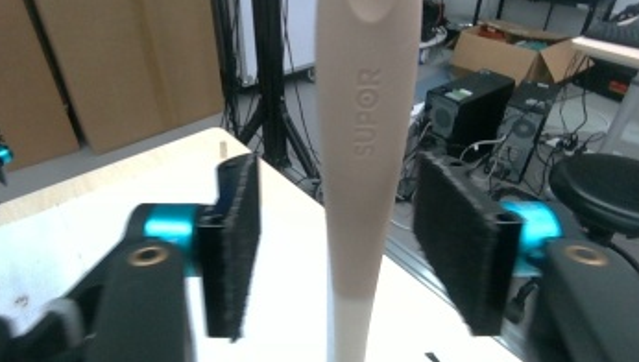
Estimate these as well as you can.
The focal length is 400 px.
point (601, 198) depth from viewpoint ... 0.99 metres
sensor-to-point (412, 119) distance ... 2.04 metres
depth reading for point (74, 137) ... 1.94 metres
